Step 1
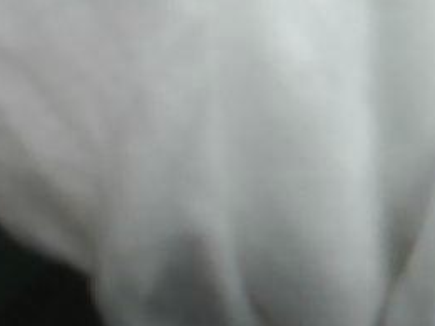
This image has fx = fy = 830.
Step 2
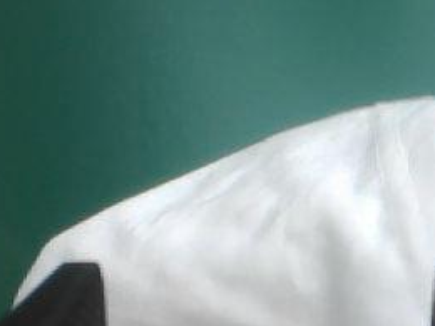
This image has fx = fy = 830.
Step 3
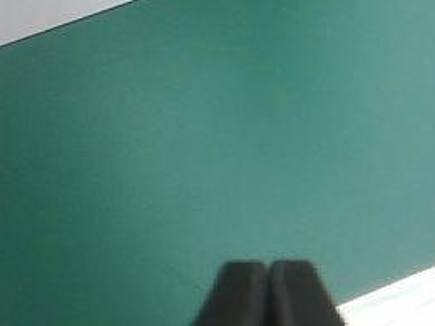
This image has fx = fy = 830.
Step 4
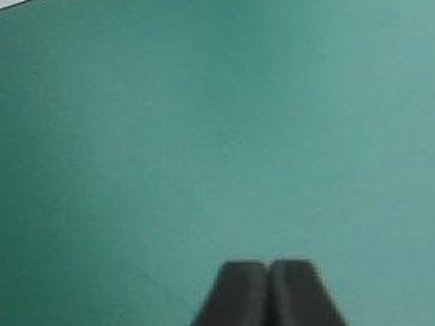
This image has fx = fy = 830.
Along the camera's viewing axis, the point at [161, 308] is 52.2 centimetres out.
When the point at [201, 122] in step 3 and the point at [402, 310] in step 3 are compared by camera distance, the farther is the point at [201, 122] in step 3.
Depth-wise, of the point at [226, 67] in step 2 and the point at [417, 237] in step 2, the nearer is the point at [417, 237] in step 2.
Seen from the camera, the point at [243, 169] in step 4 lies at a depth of 56.5 centimetres.
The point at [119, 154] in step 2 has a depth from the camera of 30.2 centimetres.
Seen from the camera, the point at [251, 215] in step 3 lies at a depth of 57.1 centimetres.
